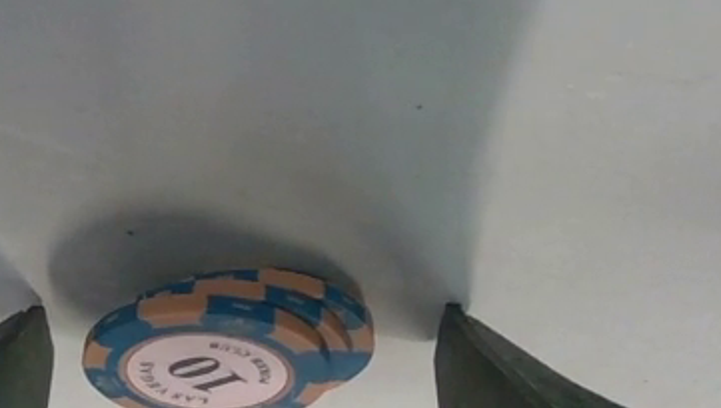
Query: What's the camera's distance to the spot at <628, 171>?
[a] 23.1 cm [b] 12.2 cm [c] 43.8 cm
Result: [b] 12.2 cm
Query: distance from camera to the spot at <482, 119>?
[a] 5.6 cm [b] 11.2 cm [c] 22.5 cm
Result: [b] 11.2 cm
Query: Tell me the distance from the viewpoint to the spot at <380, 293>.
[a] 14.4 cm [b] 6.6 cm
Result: [a] 14.4 cm
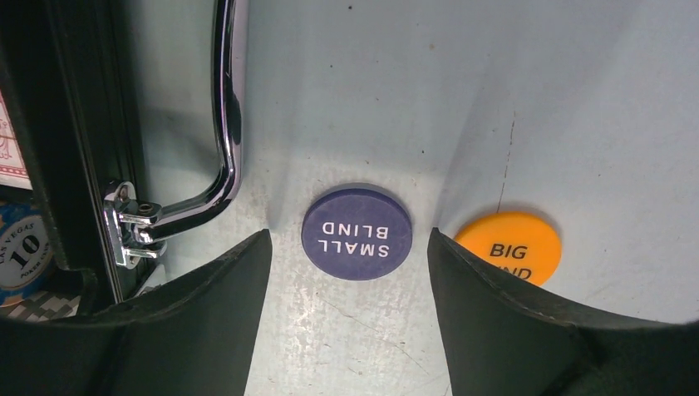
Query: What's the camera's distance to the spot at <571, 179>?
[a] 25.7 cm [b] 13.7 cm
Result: [b] 13.7 cm
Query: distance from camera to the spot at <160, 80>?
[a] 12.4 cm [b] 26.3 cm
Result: [a] 12.4 cm
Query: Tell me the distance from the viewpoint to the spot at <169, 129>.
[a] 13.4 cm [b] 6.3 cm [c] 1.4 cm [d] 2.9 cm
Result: [a] 13.4 cm
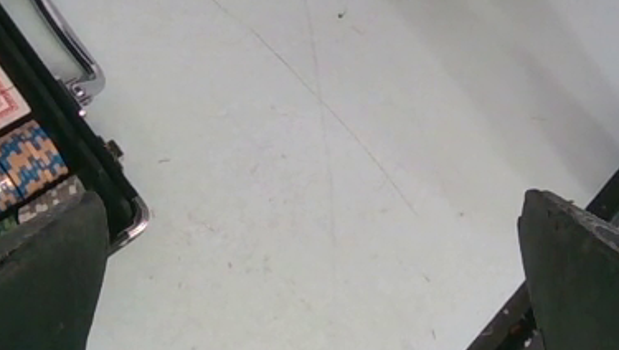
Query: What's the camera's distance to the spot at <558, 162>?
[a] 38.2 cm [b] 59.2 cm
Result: [b] 59.2 cm
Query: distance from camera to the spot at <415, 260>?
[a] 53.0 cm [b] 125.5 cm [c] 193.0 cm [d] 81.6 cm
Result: [a] 53.0 cm
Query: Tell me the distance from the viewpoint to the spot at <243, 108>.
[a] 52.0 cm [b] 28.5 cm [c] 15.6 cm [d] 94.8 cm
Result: [a] 52.0 cm
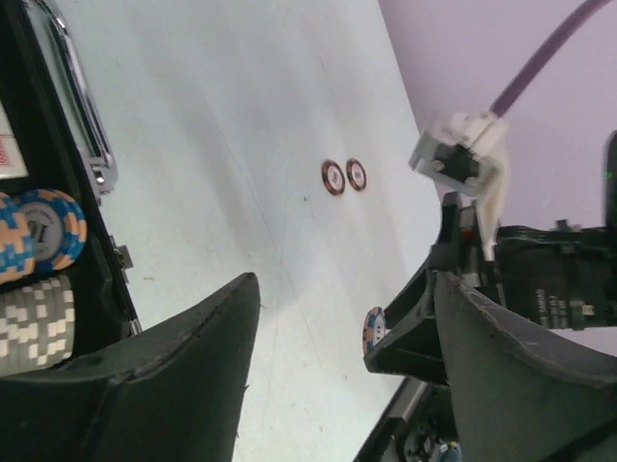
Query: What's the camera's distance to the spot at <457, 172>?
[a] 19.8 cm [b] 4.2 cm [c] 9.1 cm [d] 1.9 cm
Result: [a] 19.8 cm
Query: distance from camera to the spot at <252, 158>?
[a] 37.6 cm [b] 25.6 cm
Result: [a] 37.6 cm
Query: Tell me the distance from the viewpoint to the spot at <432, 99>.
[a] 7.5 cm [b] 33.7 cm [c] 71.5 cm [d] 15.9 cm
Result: [c] 71.5 cm
